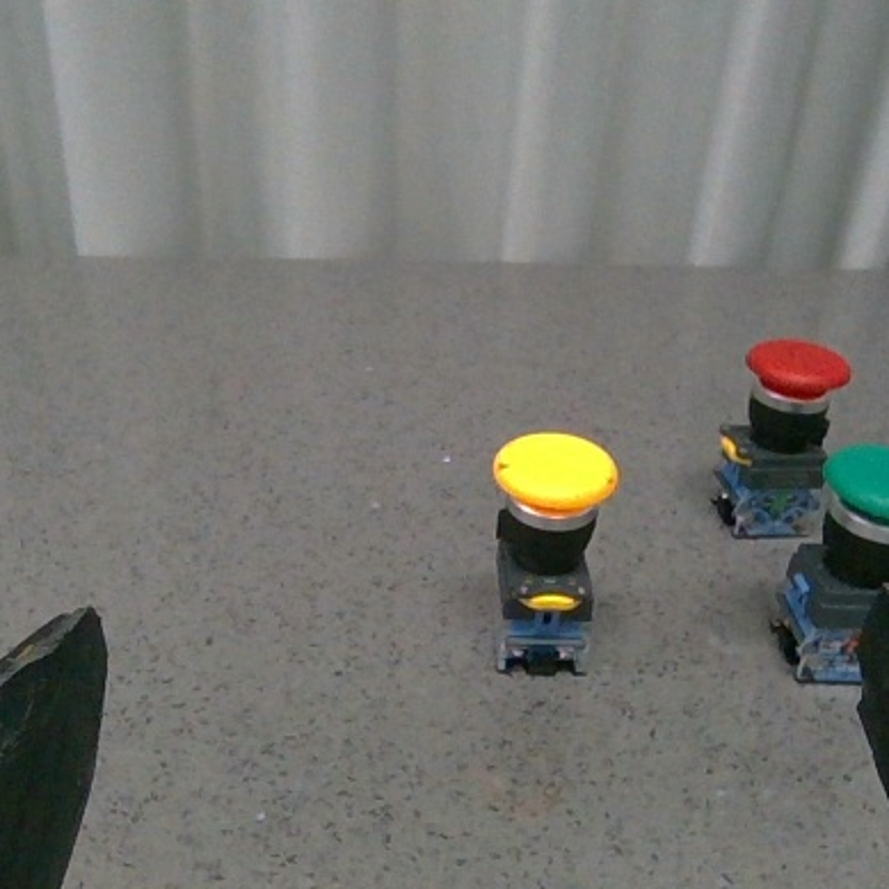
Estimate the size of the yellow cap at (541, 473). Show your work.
Real size ≈ 3.7 cm
Endpoints: (494, 473), (615, 473)
Apparent size = 615 - 494 = 121 px
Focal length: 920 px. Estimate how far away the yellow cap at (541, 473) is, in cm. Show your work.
Depth = focal length * real size / apparent size = 920 * 3.7 / 121 = 28.1 cm
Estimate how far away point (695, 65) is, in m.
0.641
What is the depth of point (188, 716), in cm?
29.3
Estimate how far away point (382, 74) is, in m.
0.642
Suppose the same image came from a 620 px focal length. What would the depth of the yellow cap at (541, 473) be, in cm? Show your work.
Depth = focal length * real size / apparent size = 620 * 3.7 / 121 = 19.0 cm
